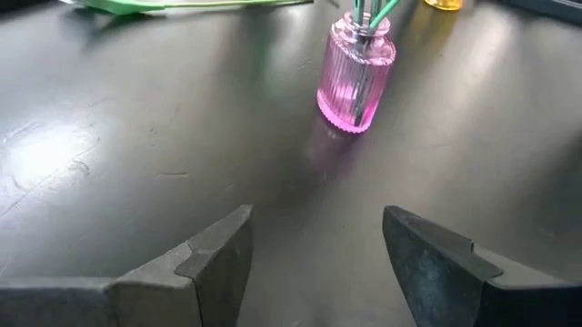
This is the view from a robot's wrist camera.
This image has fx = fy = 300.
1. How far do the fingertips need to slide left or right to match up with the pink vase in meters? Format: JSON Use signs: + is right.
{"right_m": 0.033}
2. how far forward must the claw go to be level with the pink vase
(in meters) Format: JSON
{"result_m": 0.120}
